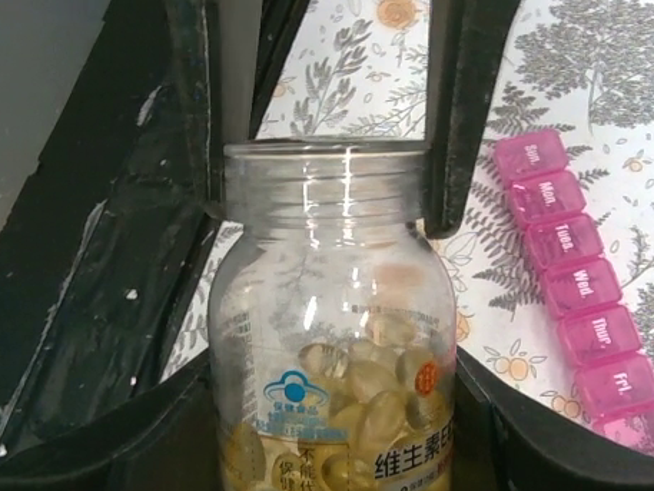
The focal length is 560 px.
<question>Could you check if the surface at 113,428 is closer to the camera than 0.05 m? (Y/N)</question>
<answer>N</answer>
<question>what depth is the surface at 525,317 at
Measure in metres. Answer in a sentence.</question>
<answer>Relative to the camera, the surface at 525,317 sits at a depth of 0.328 m.</answer>
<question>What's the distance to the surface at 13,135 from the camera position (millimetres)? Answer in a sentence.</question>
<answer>The surface at 13,135 appears at a camera distance of 382 mm.</answer>
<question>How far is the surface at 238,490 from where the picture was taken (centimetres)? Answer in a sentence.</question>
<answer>From the viewpoint of this photo, the surface at 238,490 is 10.8 cm away.</answer>
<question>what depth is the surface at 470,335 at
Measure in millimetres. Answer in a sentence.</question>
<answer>The surface at 470,335 lies at roughly 325 mm from the camera.</answer>
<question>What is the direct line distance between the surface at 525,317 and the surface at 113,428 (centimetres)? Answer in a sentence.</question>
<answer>The segment joining the surface at 525,317 and the surface at 113,428 has a length of 28.5 cm.</answer>
